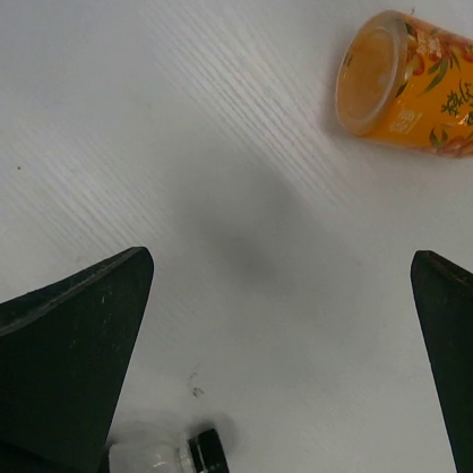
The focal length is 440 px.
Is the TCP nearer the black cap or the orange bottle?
orange bottle
